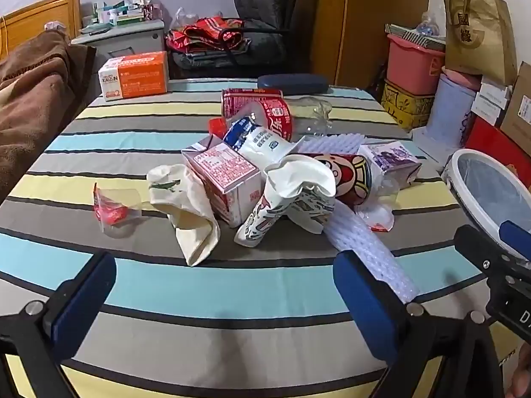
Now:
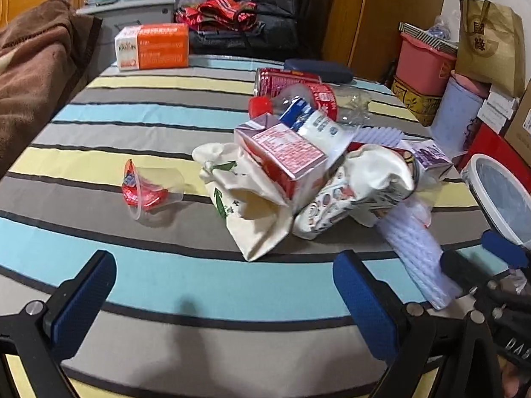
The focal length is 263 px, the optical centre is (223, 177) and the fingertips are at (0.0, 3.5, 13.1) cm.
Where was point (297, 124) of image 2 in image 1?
[239, 141]
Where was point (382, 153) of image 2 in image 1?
[307, 162]
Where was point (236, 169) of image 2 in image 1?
[176, 186]
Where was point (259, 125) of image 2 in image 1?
[201, 147]
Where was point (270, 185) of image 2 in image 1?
[203, 199]
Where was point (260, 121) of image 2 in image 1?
[203, 143]
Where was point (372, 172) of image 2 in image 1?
[292, 181]
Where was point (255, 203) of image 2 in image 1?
[185, 215]
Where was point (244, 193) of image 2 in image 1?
[170, 207]
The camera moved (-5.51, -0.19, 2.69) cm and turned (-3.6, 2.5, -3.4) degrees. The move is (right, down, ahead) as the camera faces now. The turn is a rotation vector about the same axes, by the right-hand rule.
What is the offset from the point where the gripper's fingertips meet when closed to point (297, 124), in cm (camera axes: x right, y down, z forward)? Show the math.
Same point in image 1: (239, 141)
Lens distortion: small
With the camera's turn undone = (239, 141) rotated by (3.6, -2.5, 3.4) degrees = (230, 125)
Parallax in x = 230 - 297 = -67 px
Pixels from centre = 230 - 223 = 7 px
Depth = (focal length × move right - pixels from centre × move ahead) / parallax = (263 × (-5.51) - 7 × 2.69) / (-67) = (-1449.13 - 18.83) / (-67) = -1467.96 / (-67) = 21.9 cm
Right of the camera ≈ 6.4 cm
Down from the camera ≈ -4.6 cm
Offset = (right, down, depth) - fingertips = (6.4, -4.6, 21.9) - (0.0, 3.5, 13.1) = (6.4, -8.1, 8.8) cm
If I closed now, would that point be between the fingertips? no
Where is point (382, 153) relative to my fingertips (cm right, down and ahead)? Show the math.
Same point in image 1: (307, 162)
Lens distortion: too large to triangulate
Depth by eye ≈ 14.9 cm
Right of the camera ≈ 10.5 cm
Down from the camera ≈ -1.6 cm
Offset = (right, down, depth) - fingertips = (10.5, -1.6, 14.9) - (0.0, 3.5, 13.1) = (10.5, -5.1, 1.8) cm
If I closed now, would that point be between the fingertips? no
